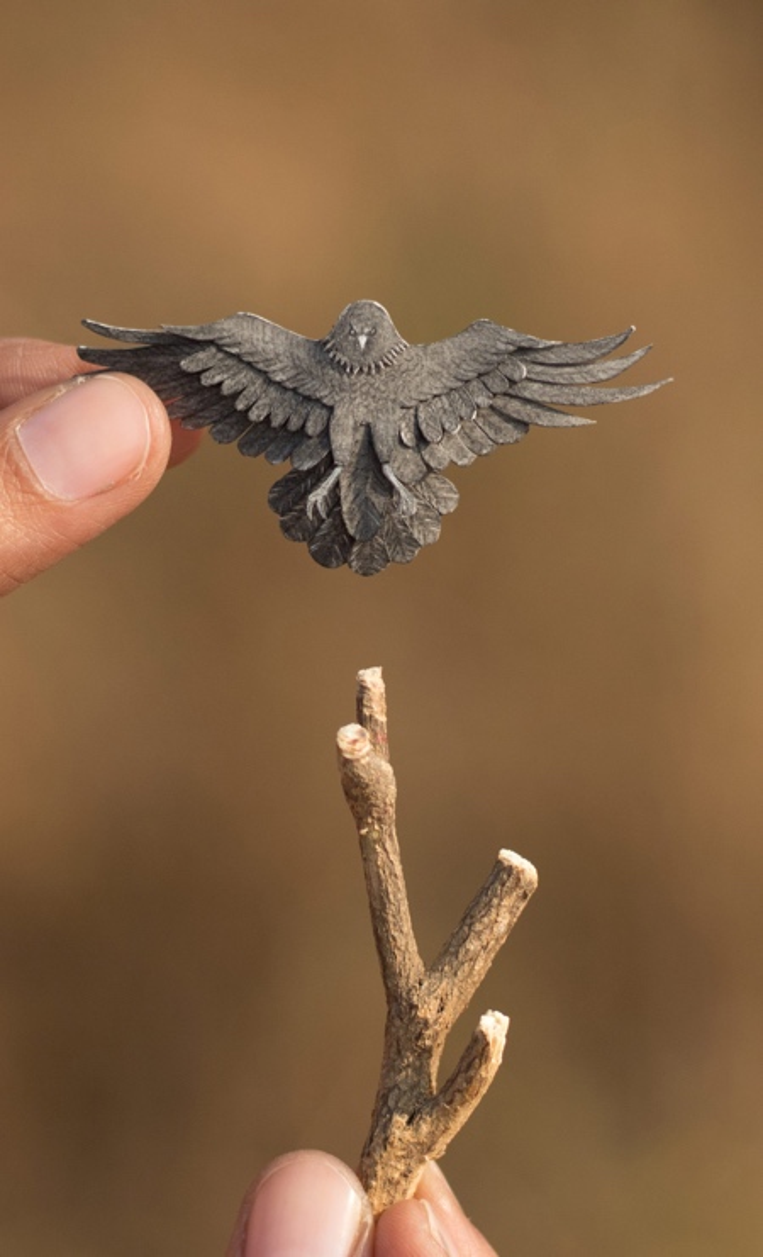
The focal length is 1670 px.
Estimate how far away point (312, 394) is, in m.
0.164
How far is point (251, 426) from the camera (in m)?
0.169
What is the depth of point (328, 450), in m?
0.164
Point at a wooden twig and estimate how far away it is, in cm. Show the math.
Location: (414, 984)
Edge pixels: (378, 669), (414, 1188)
Apparent span = √((414 - 378)² + (1188 - 669)²) = 520 px
True span ≈ 5.1 cm
Depth = focal length · true span / apparent span = 1670 · 5.1 / 520 = 16.4 cm
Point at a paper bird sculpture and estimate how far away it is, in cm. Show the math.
Location: (363, 413)
Edge pixels: (78, 351), (658, 387)
Apparent span = √((658 - 78)² + (387 - 351)²) = 581 px
True span ≈ 5.7 cm
Depth = focal length · true span / apparent span = 1670 · 5.7 / 581 = 16.4 cm
